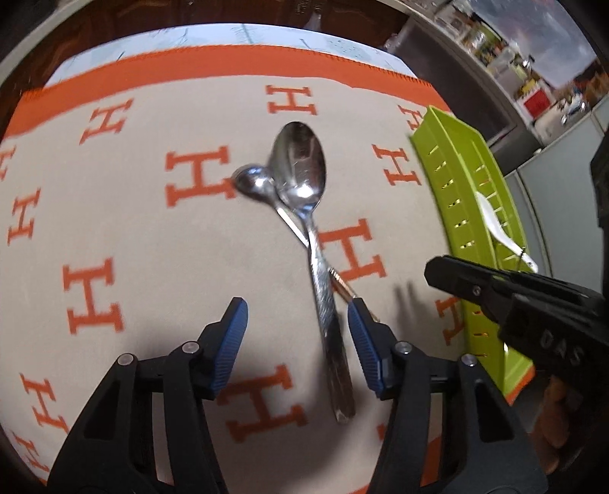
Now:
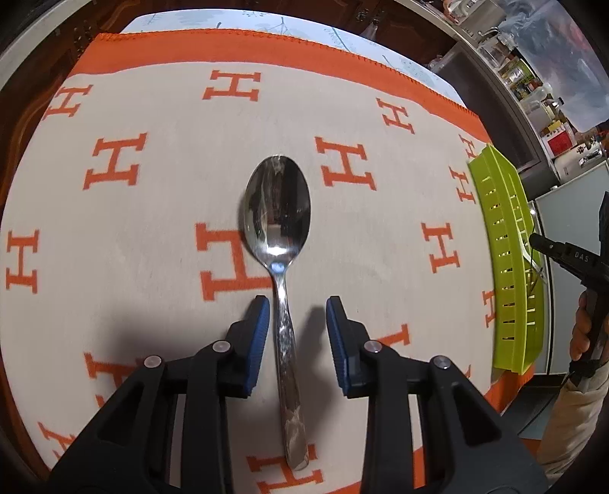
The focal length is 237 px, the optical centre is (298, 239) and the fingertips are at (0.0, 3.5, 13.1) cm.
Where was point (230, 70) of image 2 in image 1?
[109, 104]
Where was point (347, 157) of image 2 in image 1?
[201, 166]
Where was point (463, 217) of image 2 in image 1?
[392, 206]
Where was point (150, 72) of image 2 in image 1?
[53, 125]
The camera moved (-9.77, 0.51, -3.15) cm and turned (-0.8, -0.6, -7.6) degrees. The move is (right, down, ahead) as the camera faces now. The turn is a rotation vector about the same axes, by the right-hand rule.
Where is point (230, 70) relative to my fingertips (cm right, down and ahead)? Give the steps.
Match in image 1: (109, 104)
Lens distortion: too large to triangulate
Depth by eye ≈ 17.3 cm
Right of the camera ≈ -6.4 cm
Down from the camera ≈ -15.9 cm
Offset = (right, down, depth) - fingertips = (-6.4, -15.9, 17.3) - (0.0, 3.5, 13.1) = (-6.4, -19.4, 4.2) cm
Between the fingers? no
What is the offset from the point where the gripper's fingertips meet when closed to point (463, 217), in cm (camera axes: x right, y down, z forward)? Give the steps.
Match in image 1: (392, 206)
Lens distortion: too large to triangulate
Depth by eye ≈ 21.6 cm
Right of the camera ≈ 18.3 cm
Down from the camera ≈ -2.4 cm
Offset = (right, down, depth) - fingertips = (18.3, -2.4, 21.6) - (0.0, 3.5, 13.1) = (18.3, -5.9, 8.5) cm
Between the fingers? no
